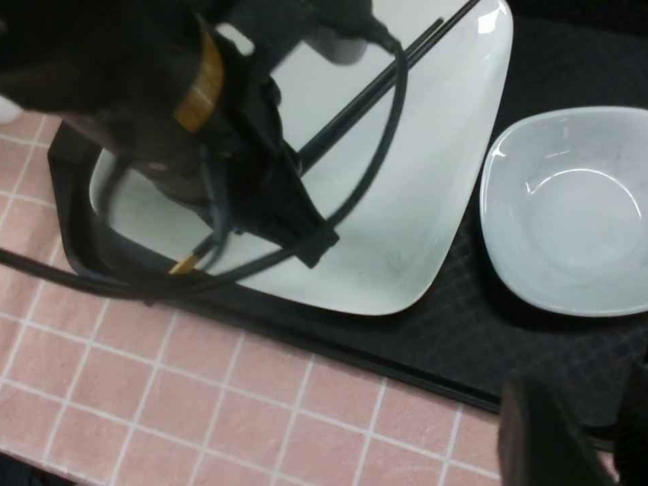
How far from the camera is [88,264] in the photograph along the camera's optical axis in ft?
1.375

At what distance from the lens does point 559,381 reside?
36.9 centimetres

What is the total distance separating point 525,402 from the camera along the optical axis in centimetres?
9.3

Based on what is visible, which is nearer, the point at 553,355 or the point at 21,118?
the point at 553,355

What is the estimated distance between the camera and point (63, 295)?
17.05 inches

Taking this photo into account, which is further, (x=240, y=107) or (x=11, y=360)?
(x=11, y=360)

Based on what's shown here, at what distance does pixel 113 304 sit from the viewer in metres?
0.427

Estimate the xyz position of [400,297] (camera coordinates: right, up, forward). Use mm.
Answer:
(47, -33, 371)

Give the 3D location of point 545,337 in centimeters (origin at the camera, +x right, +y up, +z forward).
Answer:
(13.9, -5.9, 37.5)

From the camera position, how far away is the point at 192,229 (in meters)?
0.414

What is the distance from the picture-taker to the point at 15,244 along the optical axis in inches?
17.42

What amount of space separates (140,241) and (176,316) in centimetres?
5.5

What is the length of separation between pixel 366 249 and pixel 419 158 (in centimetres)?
7.1

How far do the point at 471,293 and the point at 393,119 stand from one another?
0.421 ft

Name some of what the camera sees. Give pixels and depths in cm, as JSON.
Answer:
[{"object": "plate", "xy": [402, 223], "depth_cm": 39.7}, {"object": "dish", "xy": [595, 209], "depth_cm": 38.3}, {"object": "tray", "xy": [544, 61], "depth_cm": 41.7}, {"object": "chopsticks", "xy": [362, 101], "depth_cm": 42.2}, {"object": "worktop", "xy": [186, 405], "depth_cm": 40.5}]

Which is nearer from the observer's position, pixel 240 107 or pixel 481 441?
pixel 240 107

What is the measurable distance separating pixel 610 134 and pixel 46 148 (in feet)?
1.262

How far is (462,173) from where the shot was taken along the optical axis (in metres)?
0.391
